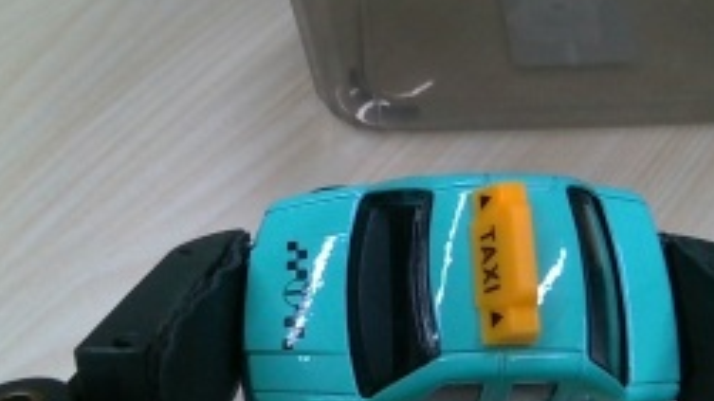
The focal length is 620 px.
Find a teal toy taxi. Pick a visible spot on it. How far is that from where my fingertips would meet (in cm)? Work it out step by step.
Where the fingertips would meet: at (453, 285), depth ~ 11.4 cm
Teal toy taxi: at (453, 311), depth ~ 7.7 cm
Forward = object depth - fingertip depth = 7.7 - 11.4 = -3.7 cm
Right of the fingertips ~ -0.3 cm
Down from the fingertips ~ 0.1 cm
Straight-line distance = sqrt(forward**2 + right**2 + down**2) = sqrt((-3.7)**2 + (-0.3)**2 + 0.1**2) = 3.7 cm
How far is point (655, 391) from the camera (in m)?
0.08
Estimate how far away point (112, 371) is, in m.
0.06
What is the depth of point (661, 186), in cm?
22.5
